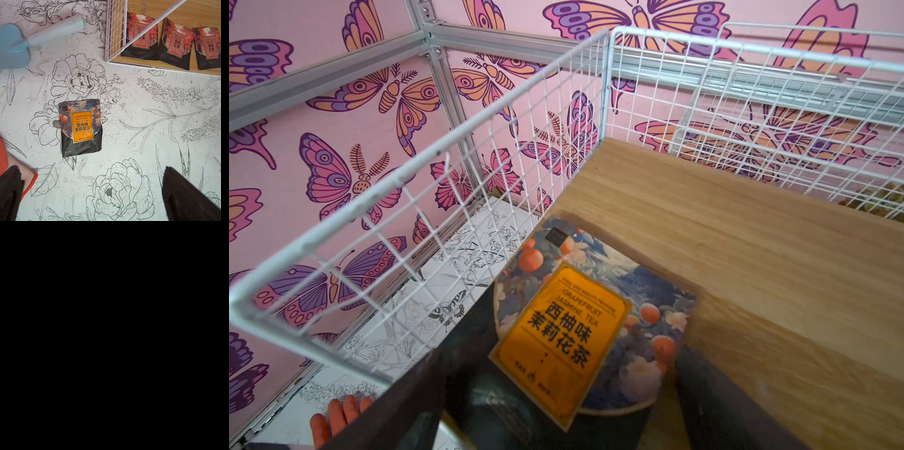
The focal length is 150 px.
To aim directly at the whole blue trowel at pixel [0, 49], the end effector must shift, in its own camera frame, up.
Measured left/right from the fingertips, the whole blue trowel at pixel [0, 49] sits 15.5 centimetres left.
